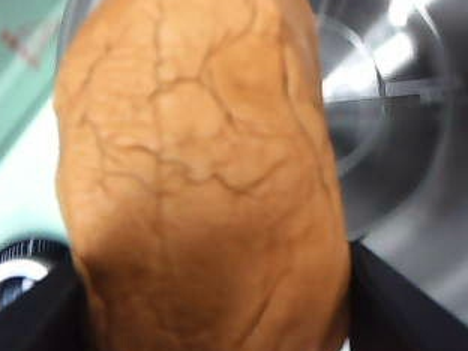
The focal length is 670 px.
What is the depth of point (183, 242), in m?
0.100
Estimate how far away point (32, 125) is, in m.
0.287
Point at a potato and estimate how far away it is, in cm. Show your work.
Location: (201, 207)
Opposite edges: (63, 216), (334, 175)
Apparent span = √((334 - 63)² + (216 - 175)²) = 274 px
Physical span ≈ 4.4 cm
Depth = focal length · physical span / apparent span = 670 · 4.4 / 274 = 10.8 cm
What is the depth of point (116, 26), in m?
0.114
